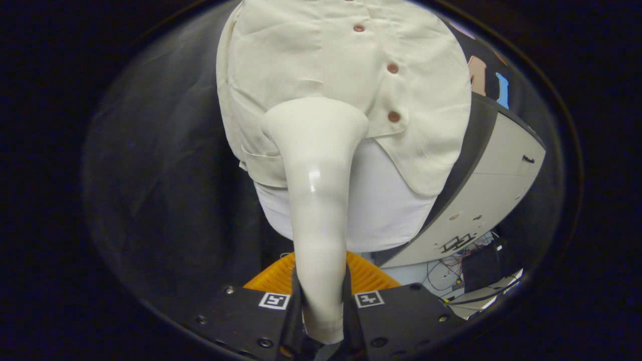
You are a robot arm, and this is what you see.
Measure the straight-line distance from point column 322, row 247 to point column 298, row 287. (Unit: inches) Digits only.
1.4
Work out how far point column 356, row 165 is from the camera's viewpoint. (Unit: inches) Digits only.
9.0
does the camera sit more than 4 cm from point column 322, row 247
Yes.
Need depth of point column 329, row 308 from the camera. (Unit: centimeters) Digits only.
8.3
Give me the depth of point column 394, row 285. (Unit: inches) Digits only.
3.1
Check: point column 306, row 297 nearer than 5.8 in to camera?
Yes.
